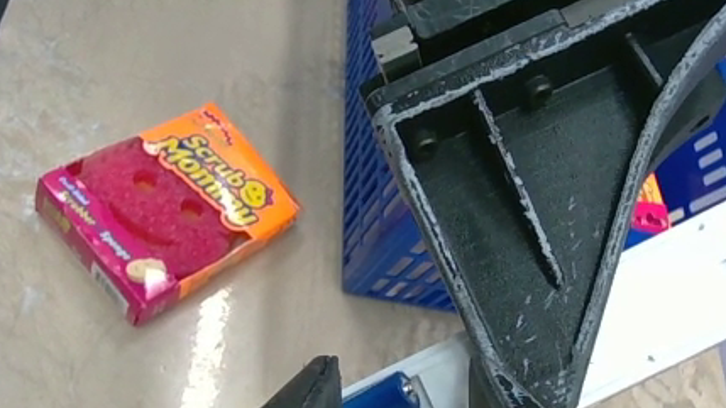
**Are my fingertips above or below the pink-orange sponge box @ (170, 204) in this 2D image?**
Below

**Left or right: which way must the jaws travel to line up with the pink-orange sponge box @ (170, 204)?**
Left

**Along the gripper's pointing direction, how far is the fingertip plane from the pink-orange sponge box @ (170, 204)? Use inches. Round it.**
9 in

